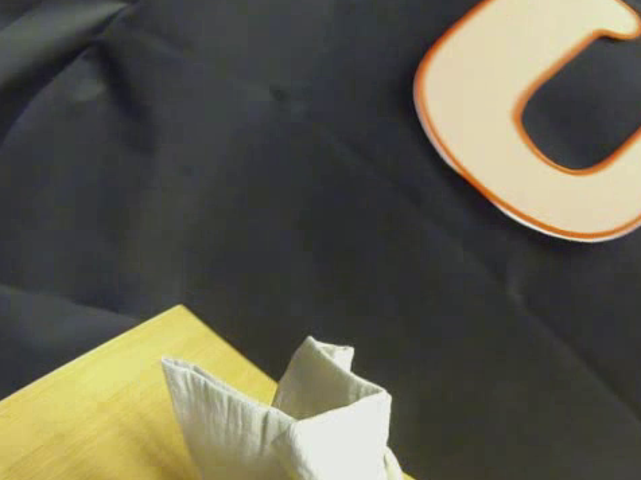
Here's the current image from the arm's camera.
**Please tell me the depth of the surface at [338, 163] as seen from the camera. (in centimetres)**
Depth: 46 centimetres.

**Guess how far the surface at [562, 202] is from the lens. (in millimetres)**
About 376 millimetres from the camera.

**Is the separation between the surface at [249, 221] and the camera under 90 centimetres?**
Yes.

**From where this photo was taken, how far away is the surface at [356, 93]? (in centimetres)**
43 centimetres or so.

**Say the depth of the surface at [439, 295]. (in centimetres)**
It's about 46 centimetres away.

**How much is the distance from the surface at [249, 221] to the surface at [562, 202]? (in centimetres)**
~34 centimetres

